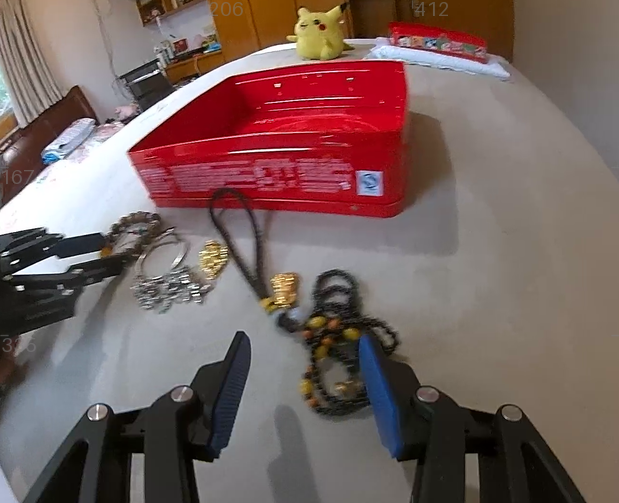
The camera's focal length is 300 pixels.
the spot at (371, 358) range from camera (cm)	9.9
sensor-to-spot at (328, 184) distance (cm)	19.9
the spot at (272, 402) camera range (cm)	13.0
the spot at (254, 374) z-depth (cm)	14.2
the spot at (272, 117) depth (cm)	37.9
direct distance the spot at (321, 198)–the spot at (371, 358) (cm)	13.5
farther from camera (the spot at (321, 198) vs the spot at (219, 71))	spot at (219, 71)
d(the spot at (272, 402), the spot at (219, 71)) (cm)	95.8
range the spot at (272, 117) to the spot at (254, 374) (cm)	34.6
